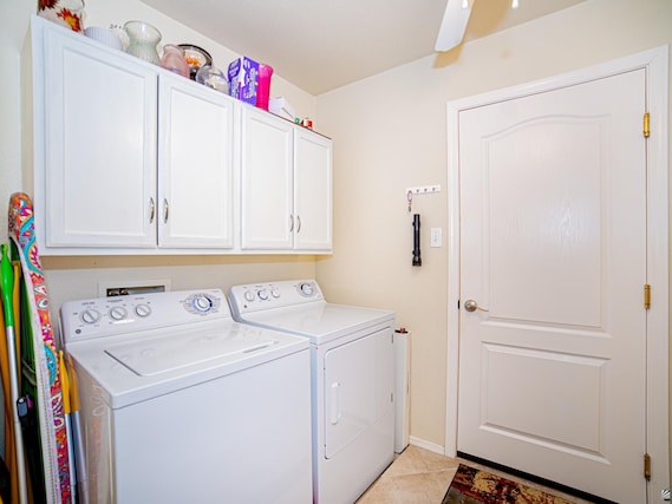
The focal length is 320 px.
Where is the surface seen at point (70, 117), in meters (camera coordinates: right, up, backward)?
(-0.97, 0.49, -1.14)

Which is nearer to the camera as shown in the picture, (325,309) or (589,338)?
(589,338)

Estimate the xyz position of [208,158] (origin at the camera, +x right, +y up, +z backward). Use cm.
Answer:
(-63, 46, -157)

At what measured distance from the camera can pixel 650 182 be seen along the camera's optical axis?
1.56 meters

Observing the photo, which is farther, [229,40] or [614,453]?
[229,40]

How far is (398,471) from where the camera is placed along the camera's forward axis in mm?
1940

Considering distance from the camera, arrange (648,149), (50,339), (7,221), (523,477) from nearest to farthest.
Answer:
(50,339) < (7,221) < (648,149) < (523,477)

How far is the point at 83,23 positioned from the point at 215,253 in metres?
1.08

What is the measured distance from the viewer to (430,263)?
216 cm

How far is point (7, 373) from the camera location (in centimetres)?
106

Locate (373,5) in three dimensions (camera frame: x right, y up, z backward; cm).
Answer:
(19, 129, -169)

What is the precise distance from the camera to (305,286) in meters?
2.34

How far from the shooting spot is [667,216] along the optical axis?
1.53 meters

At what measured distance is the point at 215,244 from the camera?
1.61 metres

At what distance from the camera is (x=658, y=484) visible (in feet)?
5.08

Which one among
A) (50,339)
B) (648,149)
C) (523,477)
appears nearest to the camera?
(50,339)

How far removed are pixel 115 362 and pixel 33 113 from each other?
91cm

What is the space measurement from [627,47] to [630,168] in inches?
23.0

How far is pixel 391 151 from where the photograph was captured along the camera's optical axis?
2.33 meters

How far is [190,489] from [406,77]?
2.50 m

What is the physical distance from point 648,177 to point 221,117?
2.08 m

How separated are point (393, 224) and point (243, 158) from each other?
44.6 inches

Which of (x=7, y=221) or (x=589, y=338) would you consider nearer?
(x=7, y=221)
